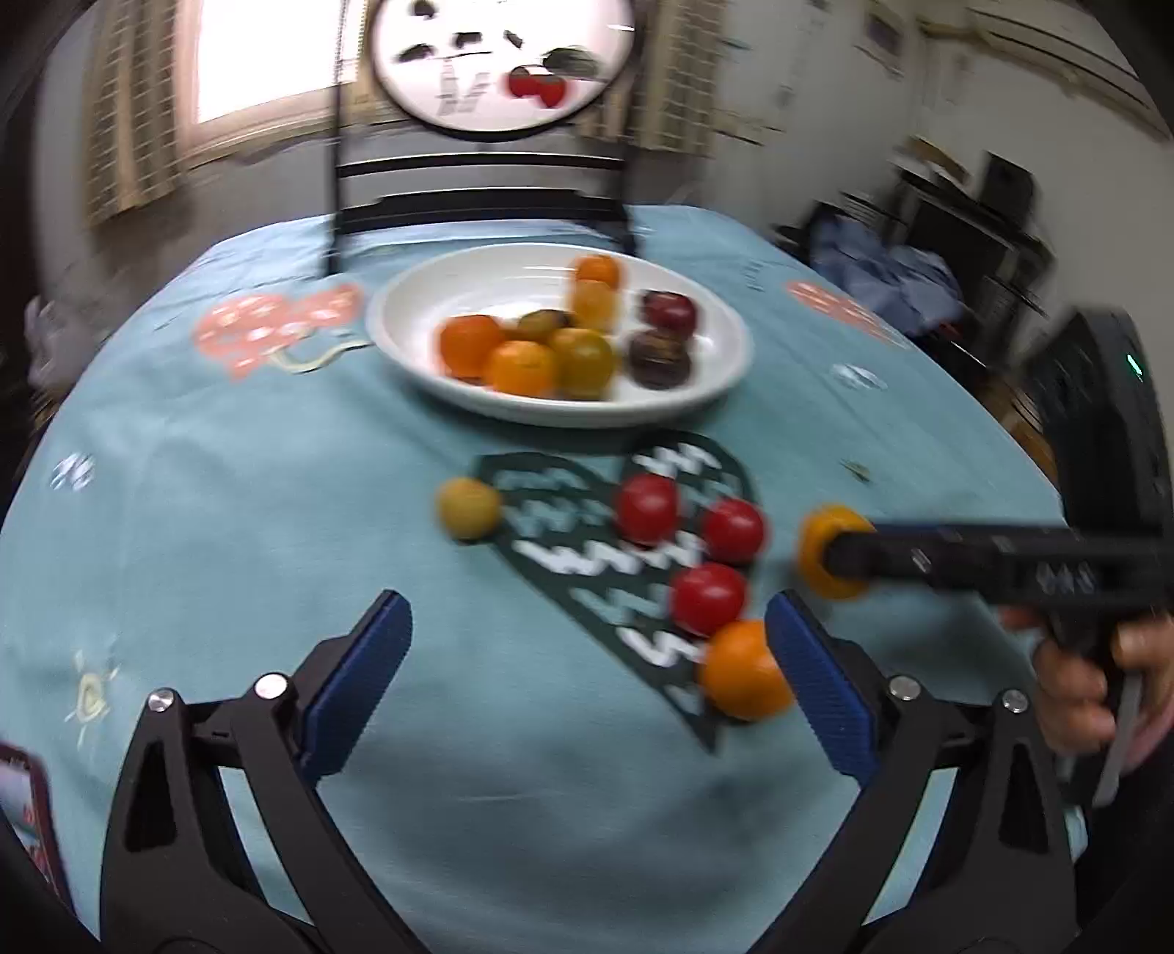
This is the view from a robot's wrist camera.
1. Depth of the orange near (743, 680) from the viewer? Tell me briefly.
Relative to the camera, the orange near (743, 680) sits at a depth of 128 mm.
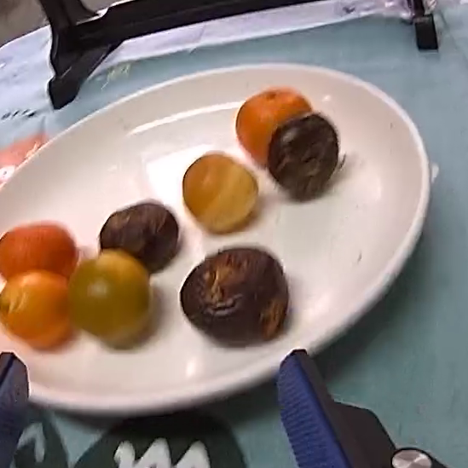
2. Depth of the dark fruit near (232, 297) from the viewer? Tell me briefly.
Relative to the camera, the dark fruit near (232, 297) sits at a depth of 199 mm.
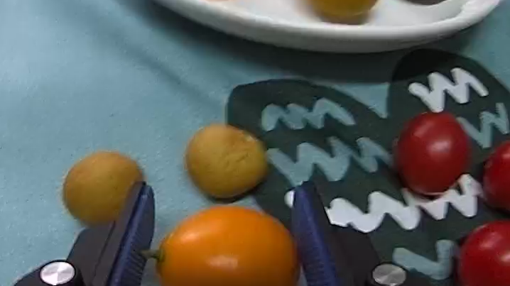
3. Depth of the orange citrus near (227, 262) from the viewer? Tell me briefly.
Relative to the camera, the orange citrus near (227, 262) sits at a depth of 94 mm.
